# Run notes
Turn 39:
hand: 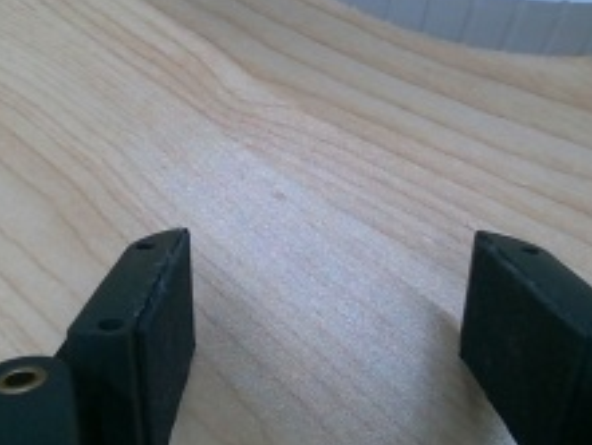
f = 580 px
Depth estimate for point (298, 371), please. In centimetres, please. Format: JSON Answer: {"value_cm": 10.4}
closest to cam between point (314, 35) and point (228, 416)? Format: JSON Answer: {"value": "point (228, 416)"}
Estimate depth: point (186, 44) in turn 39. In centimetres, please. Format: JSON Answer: {"value_cm": 15.0}
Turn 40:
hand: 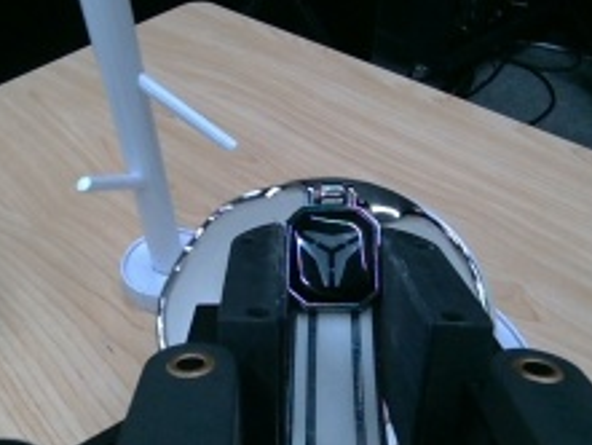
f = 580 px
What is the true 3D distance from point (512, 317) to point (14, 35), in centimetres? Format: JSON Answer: {"value_cm": 86.1}
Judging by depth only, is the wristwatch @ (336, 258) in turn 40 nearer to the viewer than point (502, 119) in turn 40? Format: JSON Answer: {"value": true}
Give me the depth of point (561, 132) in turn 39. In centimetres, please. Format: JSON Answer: {"value_cm": 13.6}
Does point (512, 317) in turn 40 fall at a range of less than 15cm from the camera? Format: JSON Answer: {"value": false}
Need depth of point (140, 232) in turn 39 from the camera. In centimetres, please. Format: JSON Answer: {"value_cm": 11.9}
